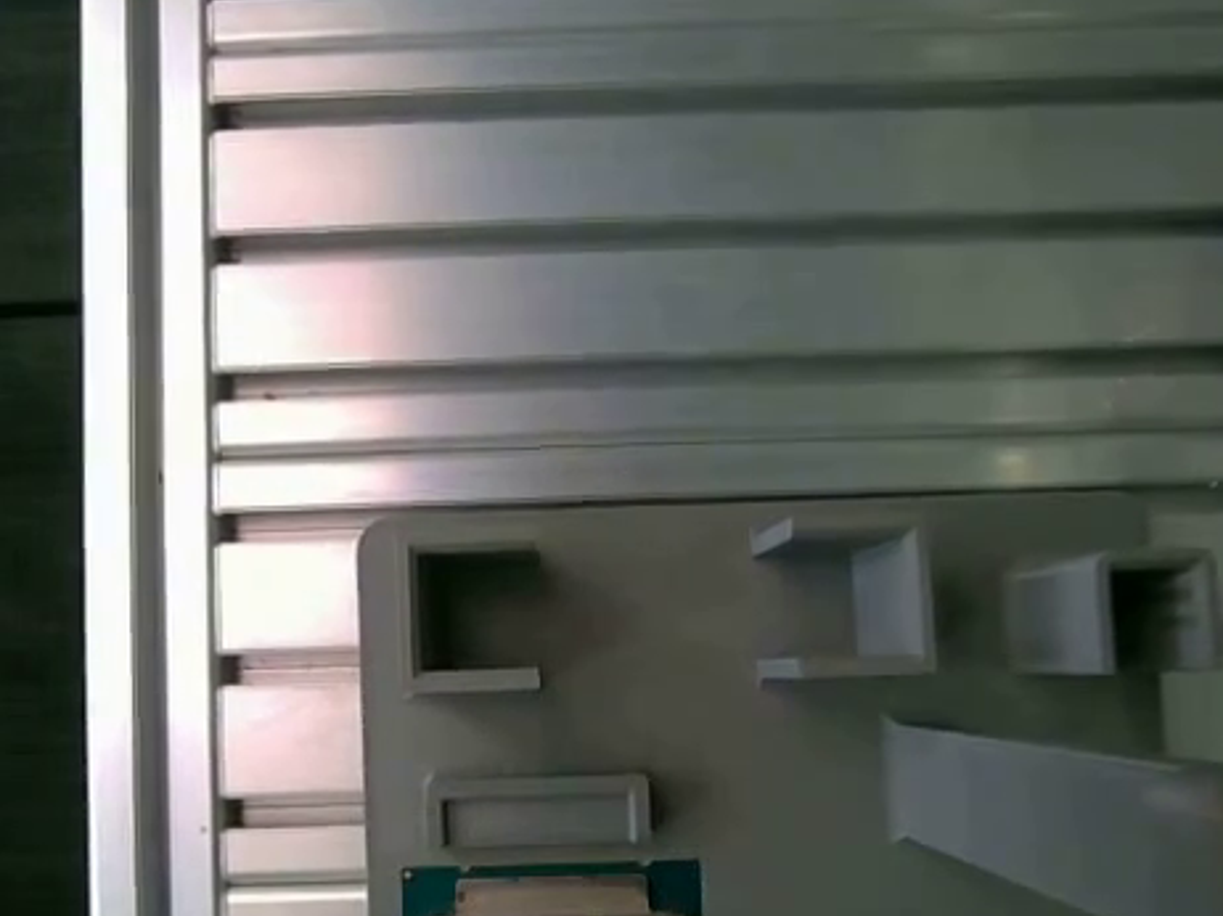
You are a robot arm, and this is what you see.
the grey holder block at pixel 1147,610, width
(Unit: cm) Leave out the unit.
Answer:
2.9
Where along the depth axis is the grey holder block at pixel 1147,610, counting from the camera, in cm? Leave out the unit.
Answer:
26.3
